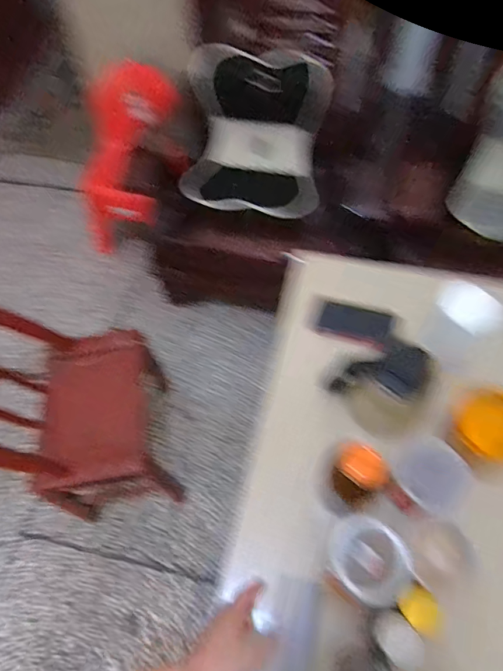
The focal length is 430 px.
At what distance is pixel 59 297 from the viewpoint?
1703 mm

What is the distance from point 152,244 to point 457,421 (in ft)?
3.994

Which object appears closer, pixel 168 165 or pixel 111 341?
pixel 111 341

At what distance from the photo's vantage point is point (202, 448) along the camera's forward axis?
1356mm

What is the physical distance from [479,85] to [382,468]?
1243mm

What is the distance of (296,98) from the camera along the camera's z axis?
4.741ft

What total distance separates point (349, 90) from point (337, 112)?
74mm

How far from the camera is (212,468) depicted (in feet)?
4.227

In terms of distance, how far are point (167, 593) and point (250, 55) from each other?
1.602m

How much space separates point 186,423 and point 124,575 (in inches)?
18.02

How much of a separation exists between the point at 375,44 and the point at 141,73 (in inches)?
29.98

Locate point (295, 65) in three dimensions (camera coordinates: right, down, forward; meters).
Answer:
(0.142, -0.870, 1.390)

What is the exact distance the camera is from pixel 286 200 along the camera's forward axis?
1.395m

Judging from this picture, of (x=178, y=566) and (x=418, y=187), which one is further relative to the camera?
(x=418, y=187)

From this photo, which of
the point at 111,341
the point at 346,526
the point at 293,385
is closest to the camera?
the point at 346,526

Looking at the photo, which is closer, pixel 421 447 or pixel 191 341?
pixel 421 447

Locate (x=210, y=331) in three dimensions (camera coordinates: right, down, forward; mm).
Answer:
(-142, -13, 1490)

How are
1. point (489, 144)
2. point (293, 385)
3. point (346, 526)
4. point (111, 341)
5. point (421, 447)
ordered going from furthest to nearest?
point (489, 144) > point (111, 341) > point (293, 385) > point (421, 447) > point (346, 526)

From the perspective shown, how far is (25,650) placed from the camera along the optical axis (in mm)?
1082

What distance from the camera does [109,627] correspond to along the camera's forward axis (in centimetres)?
110.3

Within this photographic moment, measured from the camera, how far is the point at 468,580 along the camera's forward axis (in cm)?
49.8

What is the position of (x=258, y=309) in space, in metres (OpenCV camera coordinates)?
(0.023, -0.087, 1.447)

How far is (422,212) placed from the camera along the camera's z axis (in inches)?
55.05
